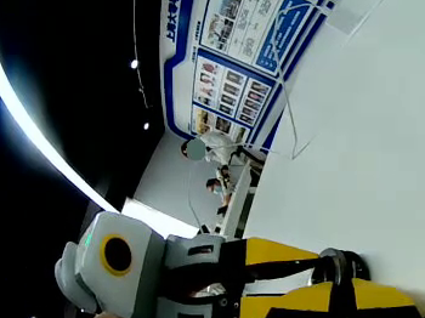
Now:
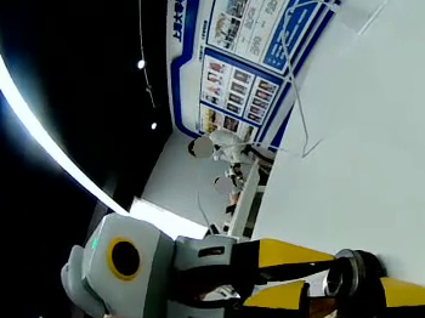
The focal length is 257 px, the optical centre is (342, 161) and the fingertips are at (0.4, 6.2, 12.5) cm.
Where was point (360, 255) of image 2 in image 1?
[342, 254]
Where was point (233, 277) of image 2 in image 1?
[222, 275]
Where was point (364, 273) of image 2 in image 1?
[346, 271]
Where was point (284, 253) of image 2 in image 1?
[270, 251]
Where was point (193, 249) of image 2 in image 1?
[183, 248]
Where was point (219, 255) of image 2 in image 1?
[208, 253]
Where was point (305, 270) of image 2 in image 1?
[290, 268]
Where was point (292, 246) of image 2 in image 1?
[278, 245]
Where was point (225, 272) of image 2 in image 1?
[214, 270]
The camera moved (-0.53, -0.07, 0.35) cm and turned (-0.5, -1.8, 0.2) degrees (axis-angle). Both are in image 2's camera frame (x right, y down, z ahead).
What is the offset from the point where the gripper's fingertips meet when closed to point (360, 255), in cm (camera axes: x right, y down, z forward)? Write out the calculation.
Same point in image 1: (342, 254)
Lens distortion: small
Corrected for the turn = (342, 254) rotated by (0.5, 1.8, -0.2) degrees = (350, 252)
Shift in x = 350 − 360 = -10 px
Pixels from centre = 350 − 342 = 8 px
Depth = (focal length × move right − pixels from centre × move ahead) ÷ shift = (257 × (-0.53) − 8 × 0.35) ÷ (-10) = (-136.21 − 2.8) ÷ (-10) = -139.01 ÷ (-10) = 13.9 cm
Right of the camera ≈ 1.0 cm
Down from the camera ≈ 5.4 cm
Offset = (right, down, depth) − fingertips = (1.0, 5.4, 13.9) − (0.4, 6.2, 12.5) = (0.6, -0.8, 1.4) cm
Between the fingers? maybe
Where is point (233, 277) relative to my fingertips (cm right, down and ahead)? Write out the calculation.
Same point in image 1: (222, 275)
Lens distortion: too large to triangulate
Depth by eye ≈ 14.9 cm
Right of the camera ≈ -7.3 cm
Down from the camera ≈ 7.8 cm
Offset = (right, down, depth) − fingertips = (-7.3, 7.8, 14.9) − (0.4, 6.2, 12.5) = (-7.7, 1.6, 2.4) cm
Between the fingers? no
